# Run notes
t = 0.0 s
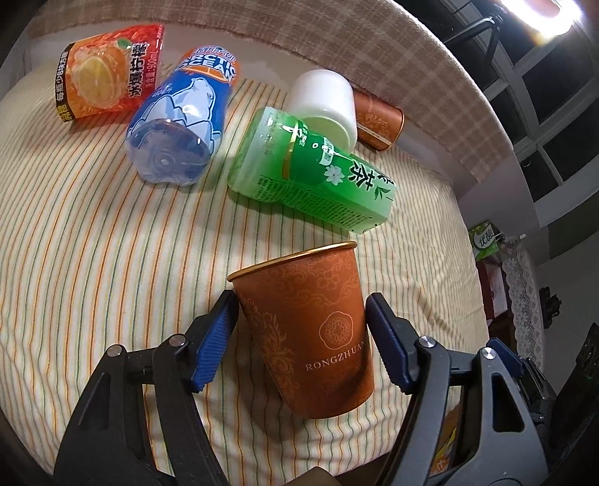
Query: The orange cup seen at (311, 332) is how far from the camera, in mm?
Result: About 89 millimeters
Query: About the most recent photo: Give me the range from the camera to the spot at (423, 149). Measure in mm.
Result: About 349 millimeters
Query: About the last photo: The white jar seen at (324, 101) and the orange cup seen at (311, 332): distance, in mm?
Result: About 172 millimeters
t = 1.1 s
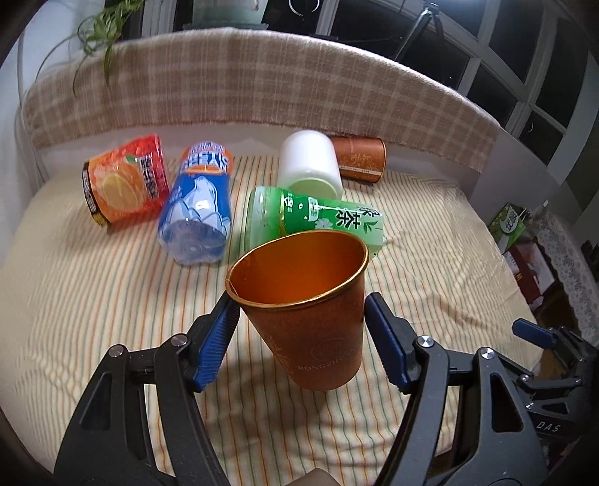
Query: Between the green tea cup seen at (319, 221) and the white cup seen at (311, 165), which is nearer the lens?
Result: The green tea cup
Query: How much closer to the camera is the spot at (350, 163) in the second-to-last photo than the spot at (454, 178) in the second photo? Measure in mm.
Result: 269 millimeters
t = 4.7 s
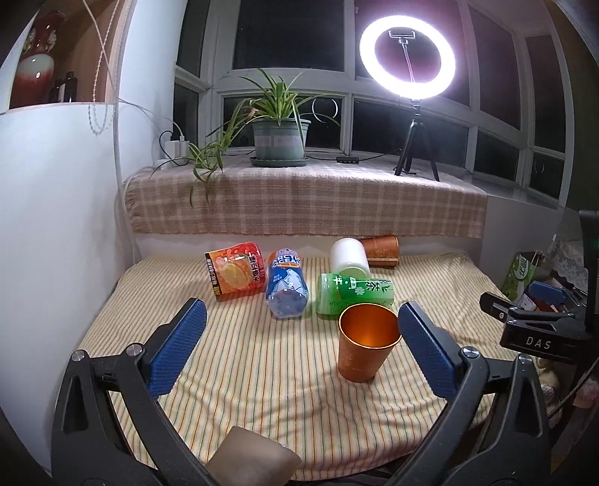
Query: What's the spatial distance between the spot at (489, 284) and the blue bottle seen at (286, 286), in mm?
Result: About 482 millimeters
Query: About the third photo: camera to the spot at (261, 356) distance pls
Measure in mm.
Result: About 276 millimeters
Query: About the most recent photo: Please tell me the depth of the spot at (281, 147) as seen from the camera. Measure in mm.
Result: About 506 millimeters
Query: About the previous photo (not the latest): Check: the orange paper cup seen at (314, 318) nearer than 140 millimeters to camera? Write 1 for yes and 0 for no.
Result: 1
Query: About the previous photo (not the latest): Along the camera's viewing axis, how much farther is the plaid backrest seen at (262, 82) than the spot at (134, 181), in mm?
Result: About 66 millimeters
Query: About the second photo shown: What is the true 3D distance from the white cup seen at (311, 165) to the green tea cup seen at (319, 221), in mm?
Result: About 69 millimeters
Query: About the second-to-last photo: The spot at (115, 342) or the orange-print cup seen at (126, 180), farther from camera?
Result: The orange-print cup seen at (126, 180)
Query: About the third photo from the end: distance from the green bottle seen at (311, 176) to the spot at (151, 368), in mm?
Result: About 132 millimeters
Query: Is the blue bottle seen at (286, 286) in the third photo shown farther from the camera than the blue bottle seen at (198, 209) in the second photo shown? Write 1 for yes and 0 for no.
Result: 1
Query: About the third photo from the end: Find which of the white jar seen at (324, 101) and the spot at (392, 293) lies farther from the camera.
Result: The spot at (392, 293)
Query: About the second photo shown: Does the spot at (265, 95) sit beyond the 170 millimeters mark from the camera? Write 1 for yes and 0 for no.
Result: 1
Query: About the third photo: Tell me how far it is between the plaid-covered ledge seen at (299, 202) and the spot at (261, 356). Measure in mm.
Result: About 298 millimeters
